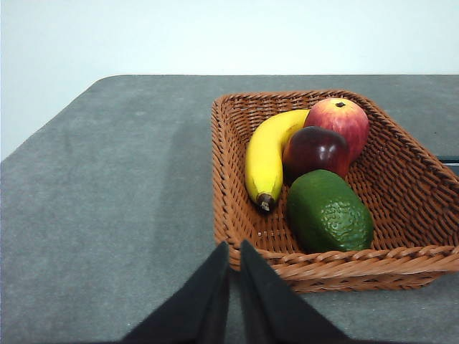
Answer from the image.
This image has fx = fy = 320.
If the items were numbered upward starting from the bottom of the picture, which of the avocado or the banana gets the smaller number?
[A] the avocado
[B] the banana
[A]
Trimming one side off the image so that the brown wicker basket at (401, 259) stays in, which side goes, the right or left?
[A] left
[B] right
[A]
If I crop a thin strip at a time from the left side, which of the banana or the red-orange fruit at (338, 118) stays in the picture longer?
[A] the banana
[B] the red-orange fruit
[B]
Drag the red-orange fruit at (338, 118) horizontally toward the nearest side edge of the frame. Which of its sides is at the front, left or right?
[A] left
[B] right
[B]
